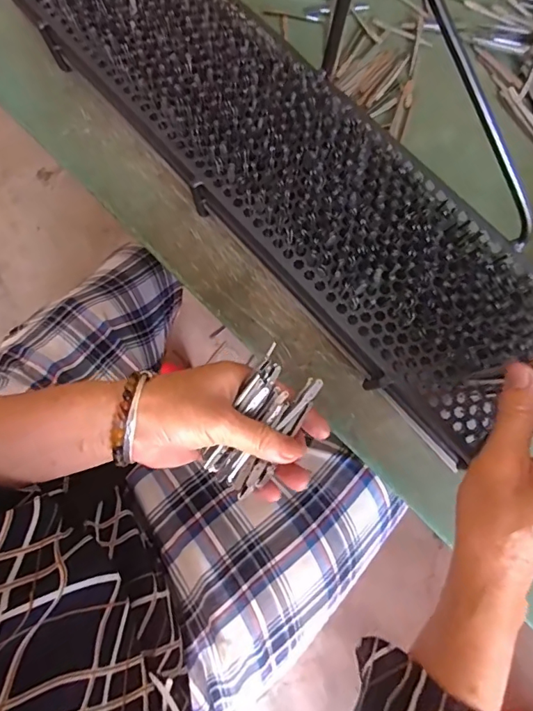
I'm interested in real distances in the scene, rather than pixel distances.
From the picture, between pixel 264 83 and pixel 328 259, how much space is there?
0.521ft

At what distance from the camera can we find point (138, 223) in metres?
0.42

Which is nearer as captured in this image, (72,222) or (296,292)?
(296,292)

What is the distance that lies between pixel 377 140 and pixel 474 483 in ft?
0.85

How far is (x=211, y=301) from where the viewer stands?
41.6cm

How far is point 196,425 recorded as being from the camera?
28.9 centimetres

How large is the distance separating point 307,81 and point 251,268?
16.4 centimetres

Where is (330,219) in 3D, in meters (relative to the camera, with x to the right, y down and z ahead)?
(0.049, -0.106, 0.348)

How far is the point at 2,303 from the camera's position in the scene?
1047 mm

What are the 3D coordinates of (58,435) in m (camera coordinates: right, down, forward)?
(-0.131, 0.048, 0.290)

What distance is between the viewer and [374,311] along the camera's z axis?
35.1 cm

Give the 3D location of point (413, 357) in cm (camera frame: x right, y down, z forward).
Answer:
(10.8, -0.1, 35.1)

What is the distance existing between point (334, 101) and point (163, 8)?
17.0cm

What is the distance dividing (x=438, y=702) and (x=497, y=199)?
387 mm

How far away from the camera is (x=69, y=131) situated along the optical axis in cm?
43.4

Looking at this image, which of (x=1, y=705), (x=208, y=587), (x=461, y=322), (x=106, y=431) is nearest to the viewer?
(x=1, y=705)

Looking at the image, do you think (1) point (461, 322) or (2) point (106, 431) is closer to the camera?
(2) point (106, 431)

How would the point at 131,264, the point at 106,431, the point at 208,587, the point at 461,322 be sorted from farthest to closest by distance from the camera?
the point at 131,264, the point at 208,587, the point at 461,322, the point at 106,431

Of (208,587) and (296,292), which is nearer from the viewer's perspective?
(296,292)

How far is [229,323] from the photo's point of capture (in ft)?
1.37

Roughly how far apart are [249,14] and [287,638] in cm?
54.7

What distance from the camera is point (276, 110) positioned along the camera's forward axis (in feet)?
1.16

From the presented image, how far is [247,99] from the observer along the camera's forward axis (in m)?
0.36
